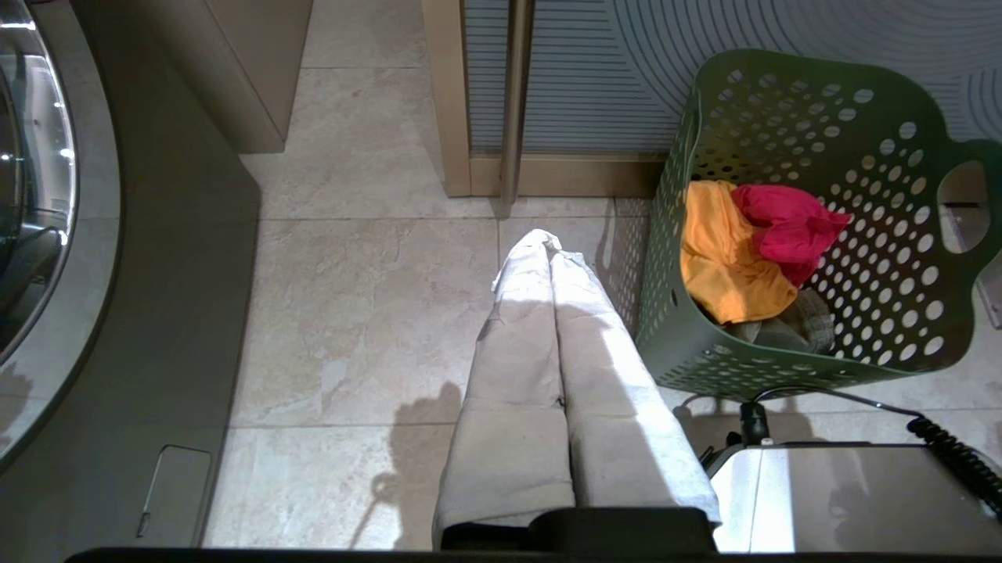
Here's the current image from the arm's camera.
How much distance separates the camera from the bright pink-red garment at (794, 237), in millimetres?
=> 662 millimetres
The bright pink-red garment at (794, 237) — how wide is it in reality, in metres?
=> 0.144 metres
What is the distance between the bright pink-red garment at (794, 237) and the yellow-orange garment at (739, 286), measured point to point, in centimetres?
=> 9.5 centimetres
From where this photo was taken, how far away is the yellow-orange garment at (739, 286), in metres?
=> 0.675 metres
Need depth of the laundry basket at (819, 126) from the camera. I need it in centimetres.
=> 65.6 centimetres
